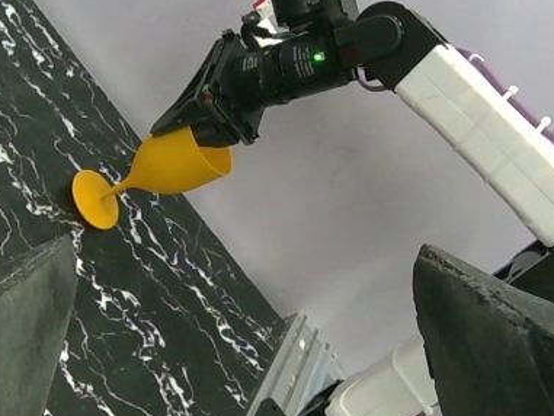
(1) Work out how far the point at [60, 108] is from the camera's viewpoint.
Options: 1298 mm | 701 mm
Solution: 701 mm
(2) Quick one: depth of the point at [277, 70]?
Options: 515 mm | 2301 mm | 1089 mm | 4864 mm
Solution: 515 mm
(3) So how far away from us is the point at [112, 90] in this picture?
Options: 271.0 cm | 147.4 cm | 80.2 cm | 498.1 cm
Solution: 80.2 cm
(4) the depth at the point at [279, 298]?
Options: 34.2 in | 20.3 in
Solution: 34.2 in
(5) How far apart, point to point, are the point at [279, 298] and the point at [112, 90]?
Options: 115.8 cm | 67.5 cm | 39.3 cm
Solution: 39.3 cm
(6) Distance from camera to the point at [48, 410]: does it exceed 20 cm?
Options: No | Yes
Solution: Yes
